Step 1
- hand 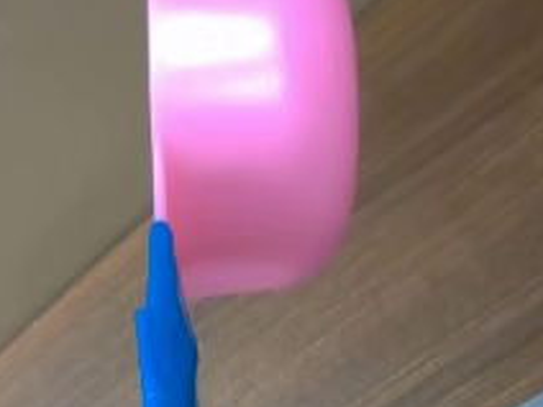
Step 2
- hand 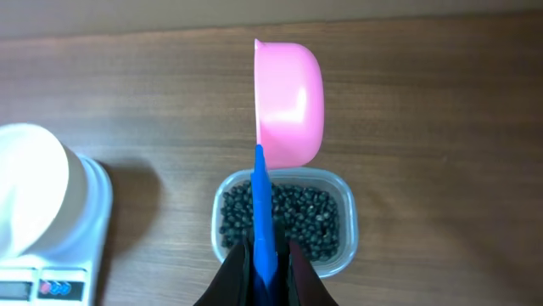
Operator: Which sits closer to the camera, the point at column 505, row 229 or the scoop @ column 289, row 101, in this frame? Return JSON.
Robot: {"estimate": "scoop @ column 289, row 101"}
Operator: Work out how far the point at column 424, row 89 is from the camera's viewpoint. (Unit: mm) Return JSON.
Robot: {"estimate_mm": 420}
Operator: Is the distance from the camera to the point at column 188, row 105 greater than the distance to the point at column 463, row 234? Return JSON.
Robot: {"estimate": true}
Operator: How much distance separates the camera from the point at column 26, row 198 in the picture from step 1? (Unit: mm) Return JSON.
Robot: {"estimate_mm": 543}
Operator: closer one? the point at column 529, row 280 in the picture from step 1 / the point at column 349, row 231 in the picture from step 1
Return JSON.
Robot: {"estimate": "point at column 529, row 280 in the picture from step 1"}
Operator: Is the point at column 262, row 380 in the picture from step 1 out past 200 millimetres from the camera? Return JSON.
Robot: {"estimate": true}
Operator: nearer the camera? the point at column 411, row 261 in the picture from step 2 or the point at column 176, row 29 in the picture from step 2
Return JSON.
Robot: {"estimate": "point at column 411, row 261 in the picture from step 2"}
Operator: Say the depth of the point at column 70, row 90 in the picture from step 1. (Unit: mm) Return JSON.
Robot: {"estimate_mm": 500}
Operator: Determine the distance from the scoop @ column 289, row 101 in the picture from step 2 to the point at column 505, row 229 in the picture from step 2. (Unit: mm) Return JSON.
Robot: {"estimate_mm": 384}
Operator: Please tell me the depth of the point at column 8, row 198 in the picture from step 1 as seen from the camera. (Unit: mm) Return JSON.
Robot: {"estimate_mm": 537}
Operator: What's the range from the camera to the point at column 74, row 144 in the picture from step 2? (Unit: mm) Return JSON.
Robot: {"estimate_mm": 447}
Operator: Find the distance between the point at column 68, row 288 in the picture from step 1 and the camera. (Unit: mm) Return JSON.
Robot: {"estimate_mm": 620}
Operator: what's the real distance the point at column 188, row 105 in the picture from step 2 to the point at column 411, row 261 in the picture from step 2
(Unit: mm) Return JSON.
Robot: {"estimate_mm": 391}
